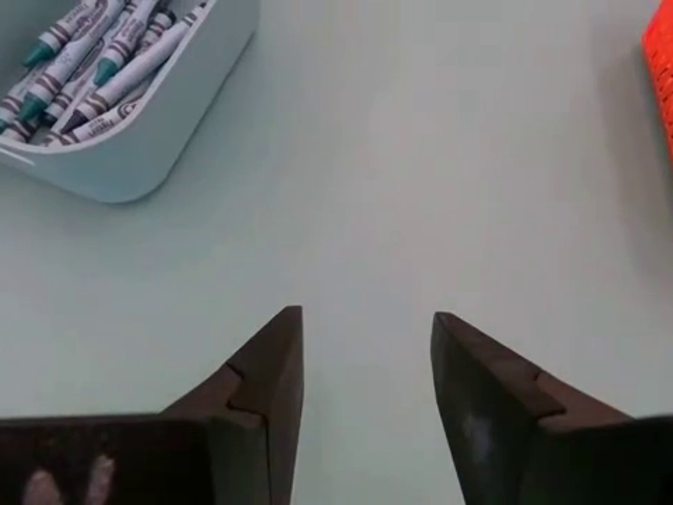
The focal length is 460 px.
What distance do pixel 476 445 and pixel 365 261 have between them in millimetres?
119

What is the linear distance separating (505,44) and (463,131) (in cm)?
6.5

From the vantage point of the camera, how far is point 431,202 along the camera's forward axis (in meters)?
0.20

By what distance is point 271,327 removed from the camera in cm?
9.3

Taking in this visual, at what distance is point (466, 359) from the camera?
0.08 m

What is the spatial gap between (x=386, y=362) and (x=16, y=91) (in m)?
0.20

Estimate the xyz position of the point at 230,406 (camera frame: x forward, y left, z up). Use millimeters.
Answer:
(61, 14, -21)

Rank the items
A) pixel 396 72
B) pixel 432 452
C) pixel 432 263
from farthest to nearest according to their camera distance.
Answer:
pixel 396 72, pixel 432 263, pixel 432 452

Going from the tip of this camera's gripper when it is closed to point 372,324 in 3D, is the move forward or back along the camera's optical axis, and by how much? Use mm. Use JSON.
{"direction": "forward", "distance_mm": 74}

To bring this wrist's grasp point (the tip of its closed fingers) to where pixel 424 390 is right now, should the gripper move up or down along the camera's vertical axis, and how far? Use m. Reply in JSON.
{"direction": "down", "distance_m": 0.035}

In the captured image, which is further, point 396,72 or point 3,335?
point 396,72

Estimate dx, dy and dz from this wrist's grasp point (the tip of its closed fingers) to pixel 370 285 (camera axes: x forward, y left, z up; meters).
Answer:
(0.080, -0.005, 0.005)

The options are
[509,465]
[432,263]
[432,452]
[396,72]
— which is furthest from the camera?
[396,72]

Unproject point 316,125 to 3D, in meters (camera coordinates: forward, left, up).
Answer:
(0.216, 0.010, 0.061)

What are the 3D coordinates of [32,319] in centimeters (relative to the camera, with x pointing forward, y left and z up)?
(17.1, 11.7, -2.6)

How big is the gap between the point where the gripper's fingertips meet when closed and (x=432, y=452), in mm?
85

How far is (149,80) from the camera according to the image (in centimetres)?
20.0

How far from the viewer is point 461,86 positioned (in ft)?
0.76

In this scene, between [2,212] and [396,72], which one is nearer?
[2,212]

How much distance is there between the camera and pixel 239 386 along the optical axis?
2.64 inches

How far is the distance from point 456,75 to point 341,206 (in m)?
0.10

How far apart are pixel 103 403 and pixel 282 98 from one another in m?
0.15

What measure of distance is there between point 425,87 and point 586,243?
0.11 meters

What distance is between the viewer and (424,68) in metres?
0.23

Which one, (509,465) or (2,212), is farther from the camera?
(2,212)

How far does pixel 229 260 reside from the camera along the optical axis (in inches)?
7.40

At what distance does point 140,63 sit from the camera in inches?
7.62
